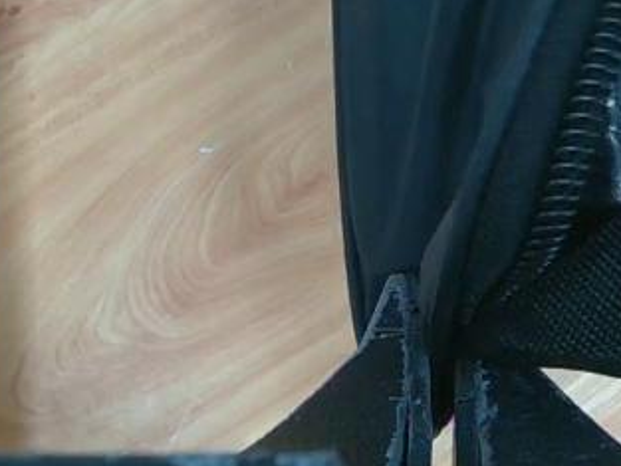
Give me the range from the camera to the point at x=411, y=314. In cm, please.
11.9 cm, roughly.
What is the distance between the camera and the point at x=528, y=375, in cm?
It's about 9.8 cm away.
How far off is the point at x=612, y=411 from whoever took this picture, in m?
Depth: 0.286 m.
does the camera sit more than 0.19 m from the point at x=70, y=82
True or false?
true
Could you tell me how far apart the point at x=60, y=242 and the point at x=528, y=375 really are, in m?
Around 0.212 m.
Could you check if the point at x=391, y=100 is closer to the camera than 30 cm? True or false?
true
